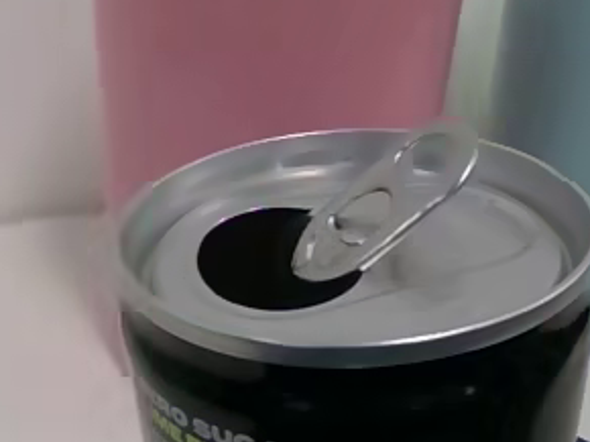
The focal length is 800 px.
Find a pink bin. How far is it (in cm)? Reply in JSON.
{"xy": [202, 11], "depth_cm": 28.3}
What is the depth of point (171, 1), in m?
0.285
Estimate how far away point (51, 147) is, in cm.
50.4
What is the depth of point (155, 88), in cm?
30.3
